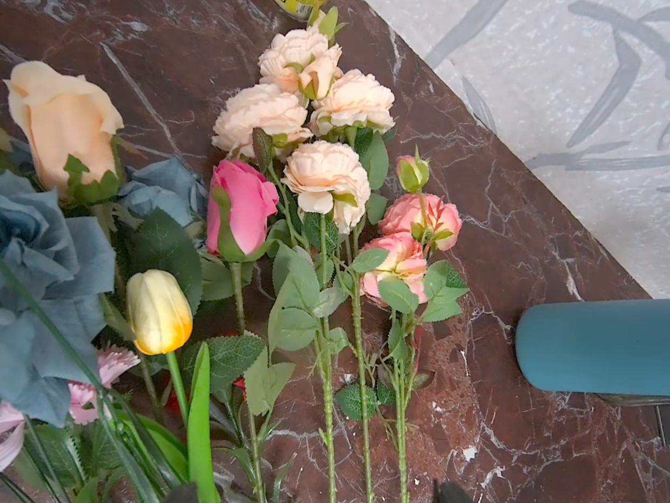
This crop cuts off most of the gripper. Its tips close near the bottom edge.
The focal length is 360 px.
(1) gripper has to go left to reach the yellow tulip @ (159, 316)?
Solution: yes
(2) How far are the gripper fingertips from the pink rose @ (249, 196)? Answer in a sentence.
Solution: The separation between the fingertips and the pink rose @ (249, 196) measures 17.2cm.
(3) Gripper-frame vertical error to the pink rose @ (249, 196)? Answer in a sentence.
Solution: The up/down offset of the pink rose @ (249, 196) from the tool axis, in the gripper frame, is 4.0cm up.
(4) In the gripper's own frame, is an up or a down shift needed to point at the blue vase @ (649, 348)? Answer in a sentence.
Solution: In the tool frame, the vertical direction toward the blue vase @ (649, 348) is down.
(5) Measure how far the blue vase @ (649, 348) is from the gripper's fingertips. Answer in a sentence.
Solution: The blue vase @ (649, 348) is located 38.5cm from the end effector's fingertips.
